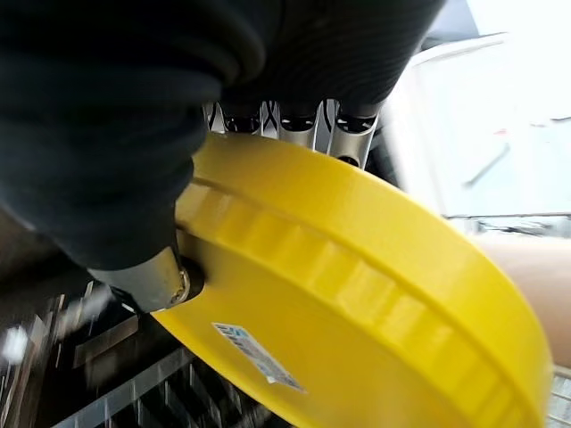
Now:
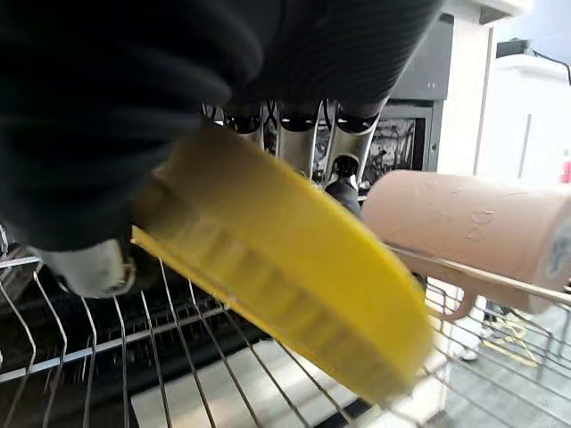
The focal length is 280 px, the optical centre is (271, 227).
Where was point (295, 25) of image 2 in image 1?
on the gripper
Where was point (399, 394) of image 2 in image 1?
out of view
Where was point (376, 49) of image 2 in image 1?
on the gripper
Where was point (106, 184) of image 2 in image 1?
on the gripper
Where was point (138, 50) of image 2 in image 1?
on the gripper
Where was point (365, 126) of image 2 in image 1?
on the gripper
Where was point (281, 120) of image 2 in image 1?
on the gripper
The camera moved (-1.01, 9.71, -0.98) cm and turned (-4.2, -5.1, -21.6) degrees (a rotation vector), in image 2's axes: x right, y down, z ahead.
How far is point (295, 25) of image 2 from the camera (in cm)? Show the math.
Same point in image 1: it moves with the camera, so can't triangulate
Depth by eye: about 6.5 cm
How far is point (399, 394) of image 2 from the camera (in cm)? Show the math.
Same point in image 1: out of view, so can't triangulate
Depth by eye: about 14.0 cm
